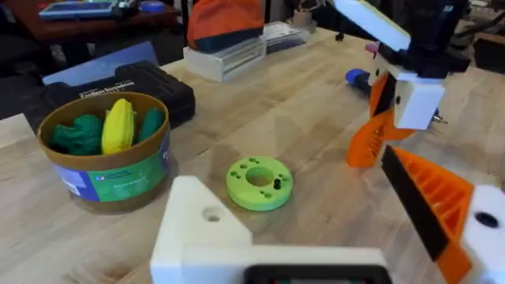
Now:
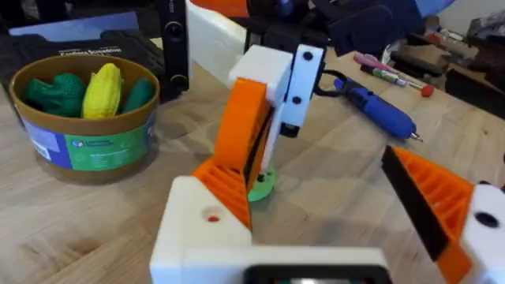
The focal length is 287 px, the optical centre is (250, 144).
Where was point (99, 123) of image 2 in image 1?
[116, 156]
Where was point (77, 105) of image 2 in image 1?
[97, 142]
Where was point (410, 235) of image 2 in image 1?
hidden
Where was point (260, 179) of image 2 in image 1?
[277, 186]
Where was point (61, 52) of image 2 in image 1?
[81, 94]
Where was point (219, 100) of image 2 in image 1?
[232, 114]
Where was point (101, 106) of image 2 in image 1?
[117, 140]
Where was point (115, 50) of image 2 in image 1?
[129, 84]
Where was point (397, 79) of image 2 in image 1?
hidden
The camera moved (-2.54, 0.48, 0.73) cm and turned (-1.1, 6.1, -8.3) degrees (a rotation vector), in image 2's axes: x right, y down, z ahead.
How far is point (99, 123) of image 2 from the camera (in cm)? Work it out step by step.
Same point in image 1: (116, 156)
Lens distortion: small
Corrected for the turn = (116, 156) rotated by (1.1, -6.1, 8.3) degrees = (77, 128)
Shift in x = 77 − 99 = -22 px
Pixels from centre = 77 − 250 = -173 px
Depth = (focal length × move right − pixels from centre × move ahead) ÷ shift = (287 × (-2.54) − (-173) × 0.73) ÷ (-22) = (-728.98 − (-126.29)) ÷ (-22) = -602.69 ÷ (-22) = 27.4 cm
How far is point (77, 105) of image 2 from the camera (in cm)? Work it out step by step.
Same point in image 1: (97, 142)
Lens distortion: small
Corrected for the turn = (97, 142) rotated by (1.1, -6.1, 8.3) degrees = (58, 110)
Shift in x = 58 − 77 = -19 px
Pixels from centre = 58 − 250 = -192 px
Depth = (focal length × move right − pixels from centre × move ahead) ÷ shift = (287 × (-2.54) − (-192) × 0.73) ÷ (-19) = (-728.98 − (-140.16)) ÷ (-19) = -588.82 ÷ (-19) = 31.0 cm
